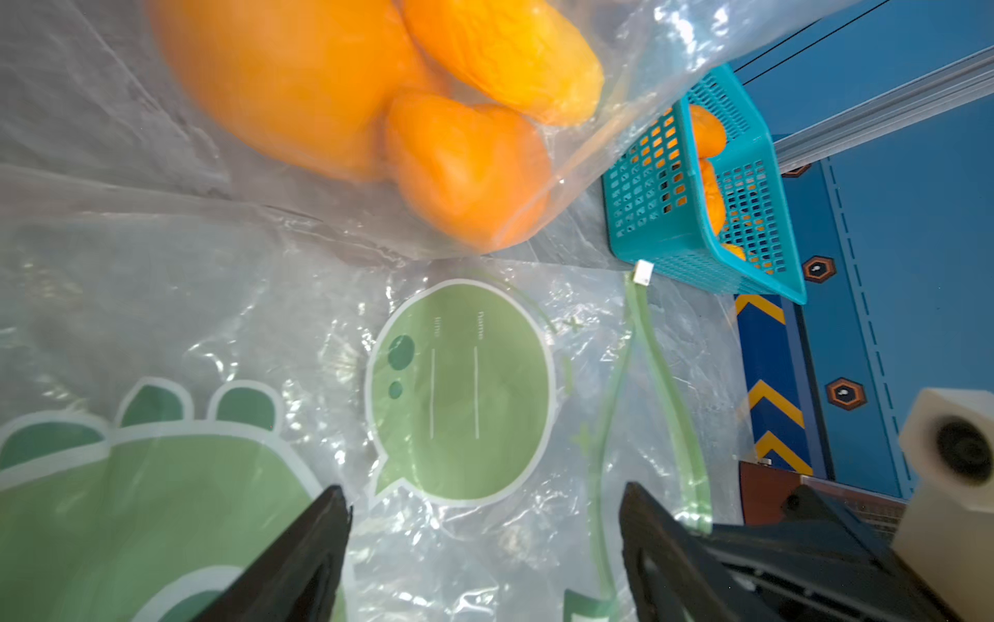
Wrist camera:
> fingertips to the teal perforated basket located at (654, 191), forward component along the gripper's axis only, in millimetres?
roughly 273 mm
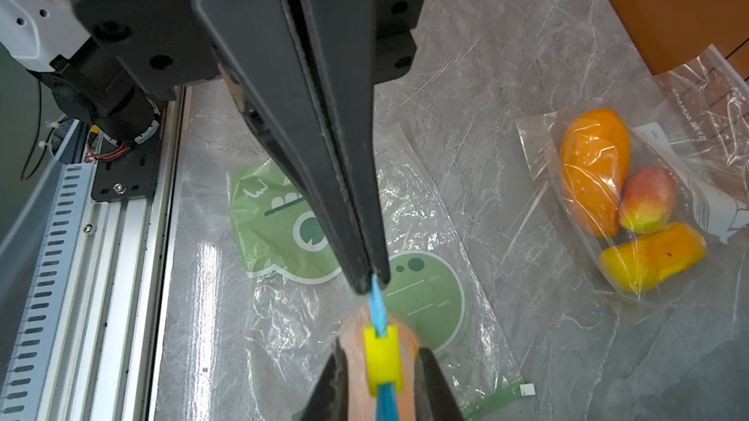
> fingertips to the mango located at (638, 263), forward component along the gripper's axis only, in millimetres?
roughly 238 mm
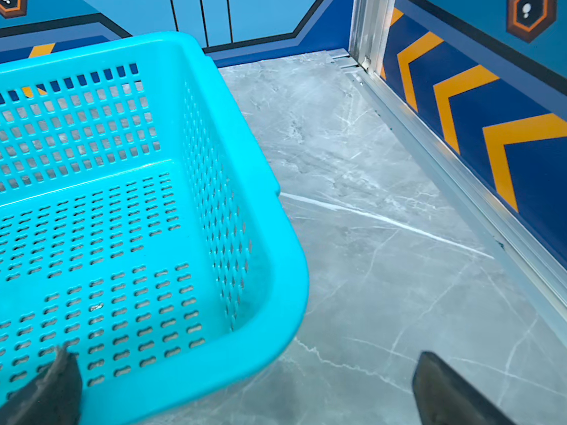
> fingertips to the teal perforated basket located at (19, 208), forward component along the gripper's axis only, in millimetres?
roughly 180 mm
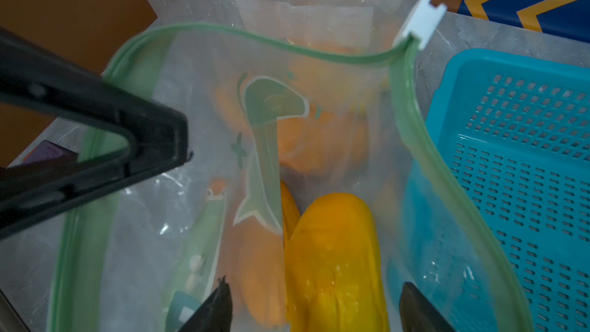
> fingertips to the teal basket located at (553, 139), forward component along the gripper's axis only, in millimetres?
roughly 205 mm
